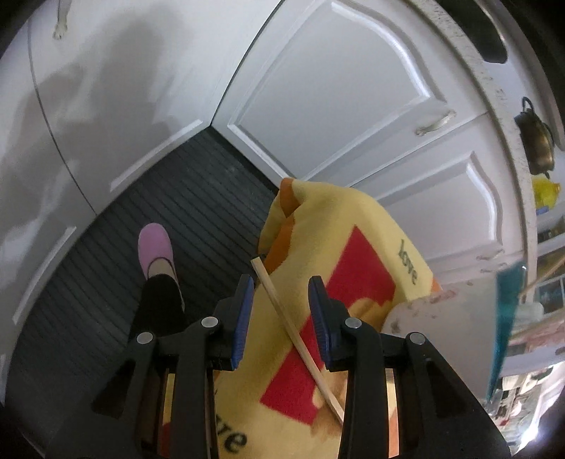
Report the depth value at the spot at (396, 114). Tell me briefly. Depth: 14.4 inches.
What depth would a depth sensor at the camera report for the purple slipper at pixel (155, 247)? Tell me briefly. It's roughly 18.6 inches from the lens.
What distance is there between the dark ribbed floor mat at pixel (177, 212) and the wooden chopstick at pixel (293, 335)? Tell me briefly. Estimated: 21.8 inches.
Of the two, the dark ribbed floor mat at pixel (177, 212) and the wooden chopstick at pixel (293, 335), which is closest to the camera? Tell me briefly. It's the wooden chopstick.
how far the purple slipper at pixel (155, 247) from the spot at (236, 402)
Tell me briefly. 18.4 inches or so.
